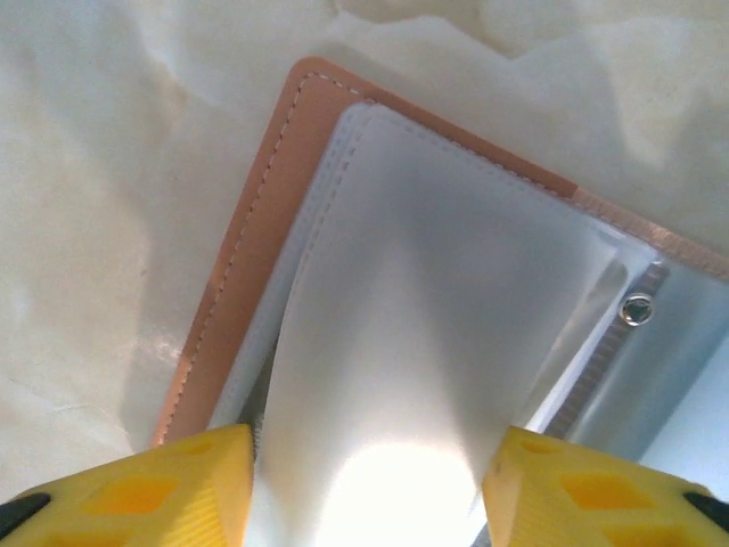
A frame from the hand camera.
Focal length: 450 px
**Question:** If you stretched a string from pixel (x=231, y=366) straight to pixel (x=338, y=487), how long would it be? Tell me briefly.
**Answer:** 3.5 cm or so.

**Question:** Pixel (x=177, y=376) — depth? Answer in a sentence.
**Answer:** That's 10.2 cm.

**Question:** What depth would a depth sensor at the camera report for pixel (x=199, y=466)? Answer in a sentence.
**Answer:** The camera is 7.1 cm from pixel (x=199, y=466).

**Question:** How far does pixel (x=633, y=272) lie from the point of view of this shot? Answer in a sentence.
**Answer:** I'd estimate 8.4 cm.

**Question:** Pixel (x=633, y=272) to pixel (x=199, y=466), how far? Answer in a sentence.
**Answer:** My estimate is 8.5 cm.

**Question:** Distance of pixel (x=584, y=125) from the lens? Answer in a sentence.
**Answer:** The camera is 8.7 cm from pixel (x=584, y=125).

